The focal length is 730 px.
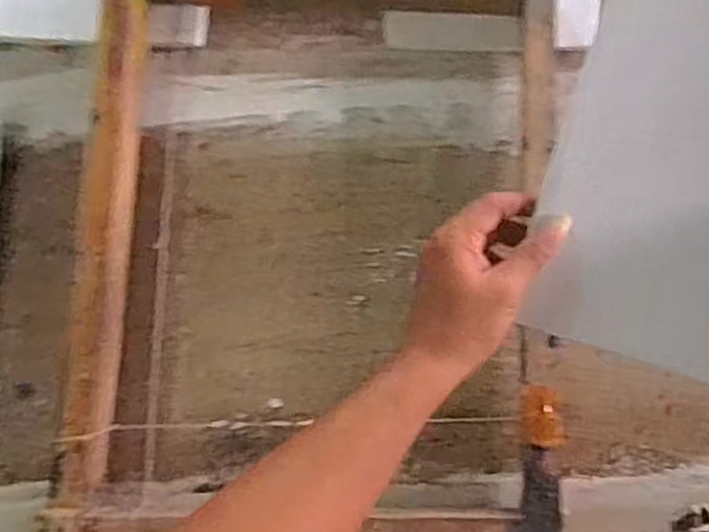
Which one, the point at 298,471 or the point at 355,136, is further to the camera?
the point at 355,136

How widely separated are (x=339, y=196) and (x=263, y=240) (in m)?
0.080

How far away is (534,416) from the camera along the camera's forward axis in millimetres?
581

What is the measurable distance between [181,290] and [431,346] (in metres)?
0.295

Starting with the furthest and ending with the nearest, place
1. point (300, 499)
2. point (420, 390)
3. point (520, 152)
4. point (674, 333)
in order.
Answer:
point (520, 152)
point (674, 333)
point (420, 390)
point (300, 499)

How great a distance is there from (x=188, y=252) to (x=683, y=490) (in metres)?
0.485

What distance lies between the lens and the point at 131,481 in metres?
0.653

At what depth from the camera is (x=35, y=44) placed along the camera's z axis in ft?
2.391

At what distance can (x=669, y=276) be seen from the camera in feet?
1.647

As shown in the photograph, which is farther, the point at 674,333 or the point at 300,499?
the point at 674,333

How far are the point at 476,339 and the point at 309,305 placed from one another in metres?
0.232

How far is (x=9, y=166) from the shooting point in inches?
27.60

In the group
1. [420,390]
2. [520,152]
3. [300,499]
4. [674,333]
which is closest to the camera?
[300,499]

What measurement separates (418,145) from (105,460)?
0.371m

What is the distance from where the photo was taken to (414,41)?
673mm

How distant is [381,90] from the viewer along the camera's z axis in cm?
68.3

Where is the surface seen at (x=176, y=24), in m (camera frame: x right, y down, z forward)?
(-0.156, -0.222, 0.701)

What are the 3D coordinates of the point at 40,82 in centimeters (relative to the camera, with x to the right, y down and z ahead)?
(-27.4, -16.7, 71.6)

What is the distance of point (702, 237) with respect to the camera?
49.2 cm

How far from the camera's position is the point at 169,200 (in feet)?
2.247

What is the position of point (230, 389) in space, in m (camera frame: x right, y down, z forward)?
(-0.101, 0.107, 0.672)

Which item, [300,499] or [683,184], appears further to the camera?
[683,184]

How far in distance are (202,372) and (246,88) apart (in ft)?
0.861
